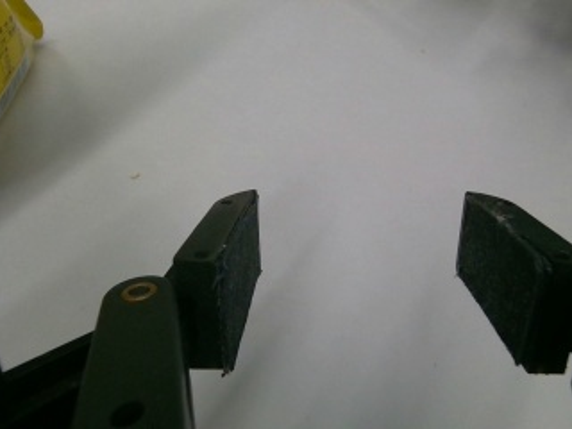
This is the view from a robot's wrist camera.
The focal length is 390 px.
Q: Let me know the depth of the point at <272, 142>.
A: Roughly 19.0cm from the viewpoint.
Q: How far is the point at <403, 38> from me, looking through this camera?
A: Roughly 23.7cm from the viewpoint.
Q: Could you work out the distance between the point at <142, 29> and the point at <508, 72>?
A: ~22.2cm
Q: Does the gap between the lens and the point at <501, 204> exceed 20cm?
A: No
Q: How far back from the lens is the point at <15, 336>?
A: About 14.1cm.
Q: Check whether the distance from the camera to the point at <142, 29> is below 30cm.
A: Yes
